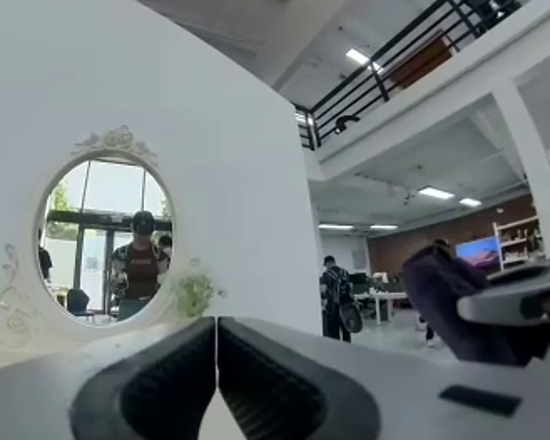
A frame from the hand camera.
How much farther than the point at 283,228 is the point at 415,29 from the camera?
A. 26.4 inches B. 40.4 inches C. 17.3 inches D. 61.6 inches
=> D
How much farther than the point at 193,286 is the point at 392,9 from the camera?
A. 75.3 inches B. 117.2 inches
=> B
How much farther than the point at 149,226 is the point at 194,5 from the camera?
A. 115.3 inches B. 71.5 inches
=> A
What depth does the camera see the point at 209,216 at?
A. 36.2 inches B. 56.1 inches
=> A
